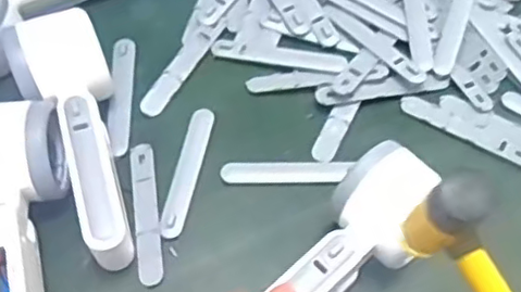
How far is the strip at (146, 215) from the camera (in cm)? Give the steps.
Edges: (139, 144), (152, 287)
Physical size: about 9.0 cm
Size in the image = sqrt((152 - 139)^2 + (287 - 144)^2) = 144 px
Focal length: about 670 px
Depth = focal length * physical size / size in the image = 670 * 9.0 / 144 = 41.9 cm
